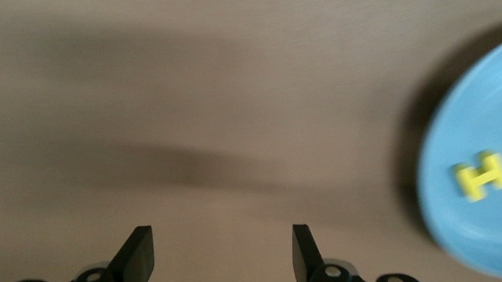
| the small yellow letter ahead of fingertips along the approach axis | 3 inches. |
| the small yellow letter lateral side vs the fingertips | Right. |
